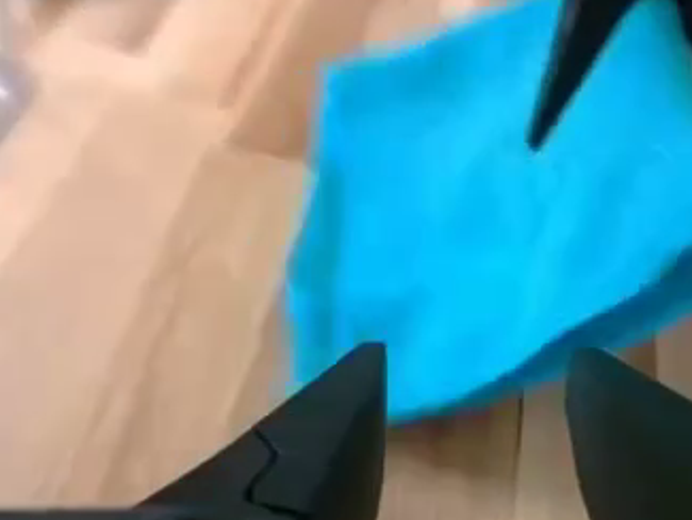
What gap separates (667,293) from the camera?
0.594 ft

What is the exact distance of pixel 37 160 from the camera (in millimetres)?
269

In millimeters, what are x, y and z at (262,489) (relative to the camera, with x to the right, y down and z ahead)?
(-7, 20, 63)

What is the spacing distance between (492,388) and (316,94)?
5.97 inches

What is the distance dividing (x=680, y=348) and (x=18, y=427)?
20.8cm

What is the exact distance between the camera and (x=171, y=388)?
21.5 cm

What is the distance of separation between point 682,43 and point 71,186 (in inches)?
8.46

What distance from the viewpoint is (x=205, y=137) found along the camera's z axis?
279 millimetres

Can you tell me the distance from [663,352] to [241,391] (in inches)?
5.48

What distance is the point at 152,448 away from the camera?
0.20 meters

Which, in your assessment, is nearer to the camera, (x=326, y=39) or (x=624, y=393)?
(x=624, y=393)

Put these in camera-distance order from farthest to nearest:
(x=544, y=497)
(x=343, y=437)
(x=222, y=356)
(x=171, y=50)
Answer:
(x=171, y=50) > (x=222, y=356) > (x=544, y=497) > (x=343, y=437)

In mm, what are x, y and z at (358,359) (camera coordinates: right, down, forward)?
(2, 14, 97)

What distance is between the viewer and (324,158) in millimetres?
270

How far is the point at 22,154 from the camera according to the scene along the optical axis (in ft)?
0.89

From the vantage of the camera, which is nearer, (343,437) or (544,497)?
(343,437)

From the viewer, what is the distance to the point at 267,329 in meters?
0.23
